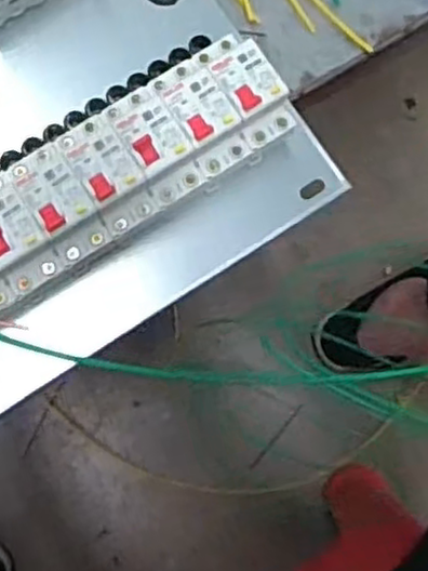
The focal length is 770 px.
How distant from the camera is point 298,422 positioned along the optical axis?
969 millimetres

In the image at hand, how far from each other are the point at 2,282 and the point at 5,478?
0.499 m

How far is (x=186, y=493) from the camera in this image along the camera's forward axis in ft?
3.100

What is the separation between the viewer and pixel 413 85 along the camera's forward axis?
3.467ft

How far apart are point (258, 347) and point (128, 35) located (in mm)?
522

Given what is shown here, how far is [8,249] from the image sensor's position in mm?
446

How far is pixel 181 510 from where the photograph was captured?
37.07 inches

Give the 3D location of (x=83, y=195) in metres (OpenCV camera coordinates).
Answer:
(-0.079, -0.055, 0.456)

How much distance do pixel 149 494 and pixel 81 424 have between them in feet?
0.382

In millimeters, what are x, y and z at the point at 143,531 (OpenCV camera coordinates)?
(-86, 288, 928)

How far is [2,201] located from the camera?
1.474ft

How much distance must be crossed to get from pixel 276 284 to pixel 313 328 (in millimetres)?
70

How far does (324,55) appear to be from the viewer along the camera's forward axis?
57.3cm

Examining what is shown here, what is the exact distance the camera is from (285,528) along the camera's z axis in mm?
947

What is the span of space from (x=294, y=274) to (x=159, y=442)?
0.268 m

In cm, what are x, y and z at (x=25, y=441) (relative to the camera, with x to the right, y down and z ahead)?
(-22.3, 18.3, 90.3)

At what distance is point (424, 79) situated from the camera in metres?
1.058
